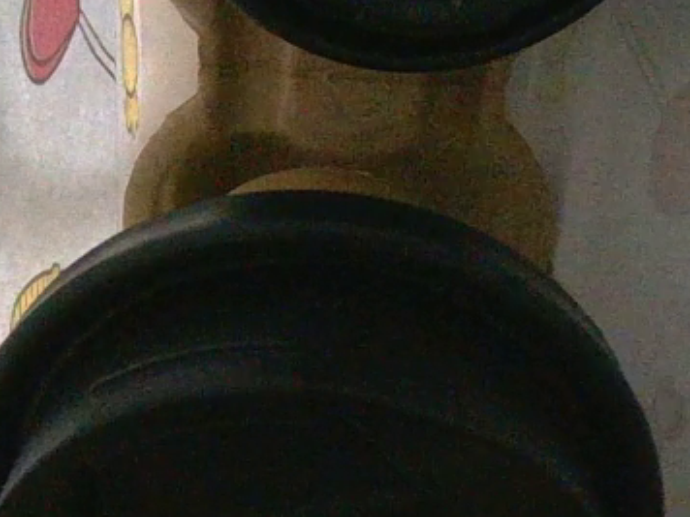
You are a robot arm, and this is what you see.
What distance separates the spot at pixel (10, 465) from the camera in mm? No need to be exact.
Approx. 85 mm
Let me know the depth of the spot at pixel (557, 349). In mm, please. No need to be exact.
Approx. 82 mm
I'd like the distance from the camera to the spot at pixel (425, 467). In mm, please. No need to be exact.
Approx. 68 mm
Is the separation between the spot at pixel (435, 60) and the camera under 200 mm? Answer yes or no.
Yes
